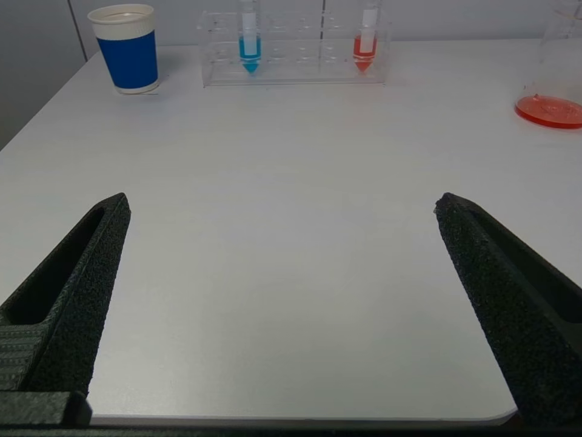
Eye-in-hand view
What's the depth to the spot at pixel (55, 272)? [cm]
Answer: 8.2
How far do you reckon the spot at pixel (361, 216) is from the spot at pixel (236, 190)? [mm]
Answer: 108
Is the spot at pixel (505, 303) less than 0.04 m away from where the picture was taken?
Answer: No.
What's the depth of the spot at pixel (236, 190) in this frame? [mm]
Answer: 341
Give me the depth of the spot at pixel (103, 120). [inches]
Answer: 17.1
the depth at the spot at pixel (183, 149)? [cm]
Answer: 39.0
